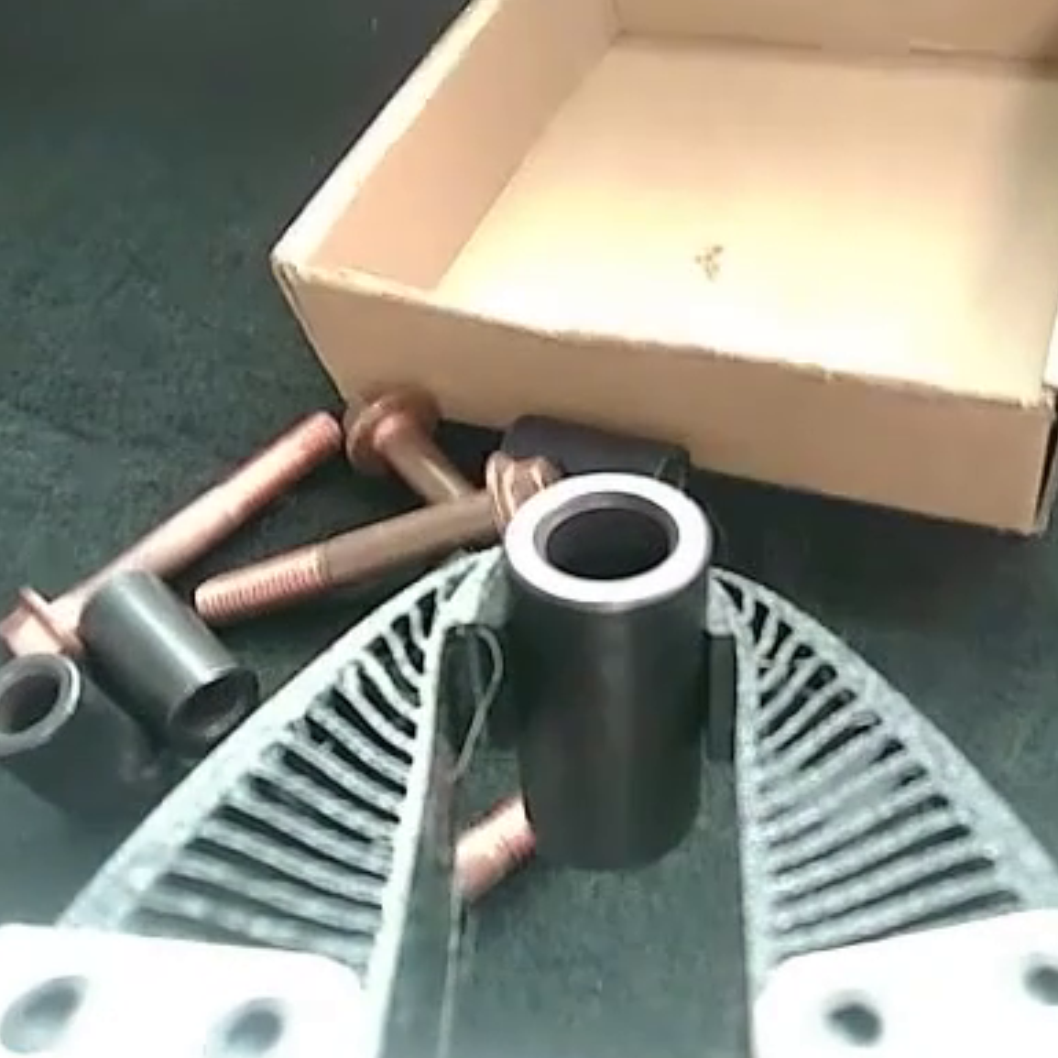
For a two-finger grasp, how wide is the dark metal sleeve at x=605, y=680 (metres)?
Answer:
~0.019 metres
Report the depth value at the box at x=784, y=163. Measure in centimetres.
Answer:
~32.2 centimetres
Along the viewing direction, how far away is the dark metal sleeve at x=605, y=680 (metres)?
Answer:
~0.114 metres
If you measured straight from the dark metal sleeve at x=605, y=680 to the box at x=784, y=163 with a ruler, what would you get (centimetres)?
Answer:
~22.8 centimetres
